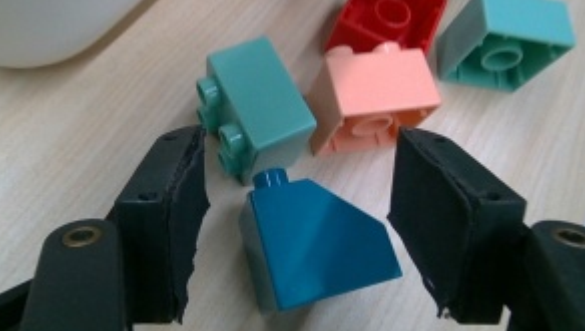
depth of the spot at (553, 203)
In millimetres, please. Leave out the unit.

161

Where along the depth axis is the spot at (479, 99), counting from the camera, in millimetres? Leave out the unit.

171

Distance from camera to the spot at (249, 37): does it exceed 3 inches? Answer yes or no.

yes

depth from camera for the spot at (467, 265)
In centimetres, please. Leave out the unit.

7.6

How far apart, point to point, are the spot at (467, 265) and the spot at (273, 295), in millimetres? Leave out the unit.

47

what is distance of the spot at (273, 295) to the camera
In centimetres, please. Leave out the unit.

10.5

